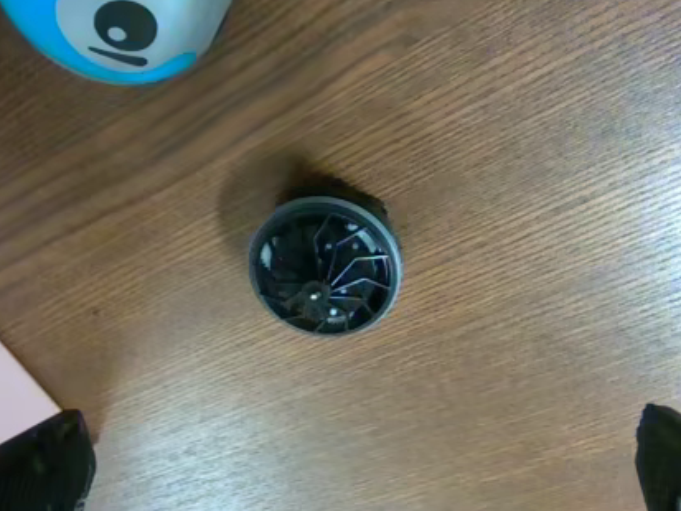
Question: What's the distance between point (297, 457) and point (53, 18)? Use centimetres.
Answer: 20.2

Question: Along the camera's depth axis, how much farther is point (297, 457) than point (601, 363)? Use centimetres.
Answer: 4.4

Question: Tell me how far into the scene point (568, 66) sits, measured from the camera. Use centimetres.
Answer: 16.4

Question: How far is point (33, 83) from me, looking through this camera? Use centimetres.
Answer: 19.1

